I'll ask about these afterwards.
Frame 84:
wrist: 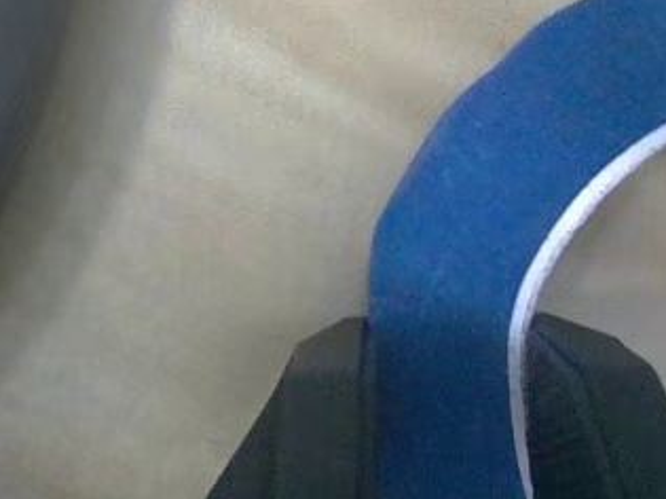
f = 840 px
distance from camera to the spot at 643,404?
Maybe 7.5 centimetres.

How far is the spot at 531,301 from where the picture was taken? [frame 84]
9.5 centimetres.

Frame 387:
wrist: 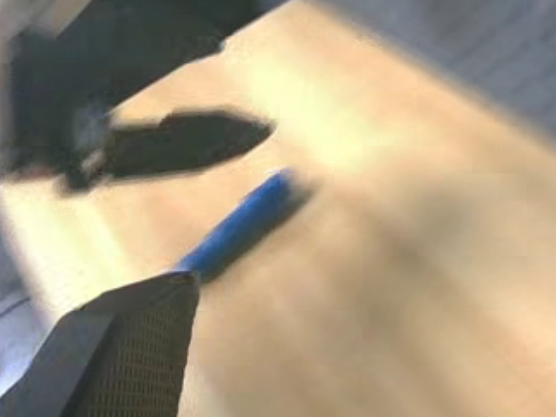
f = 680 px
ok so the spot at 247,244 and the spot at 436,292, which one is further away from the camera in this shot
The spot at 247,244 is more distant.

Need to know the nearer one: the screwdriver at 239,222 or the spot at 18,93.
It's the spot at 18,93.

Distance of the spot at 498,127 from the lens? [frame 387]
39.3 centimetres.

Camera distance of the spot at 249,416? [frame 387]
Depth: 32.5 centimetres.

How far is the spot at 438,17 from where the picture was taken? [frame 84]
About 10.7 centimetres from the camera.

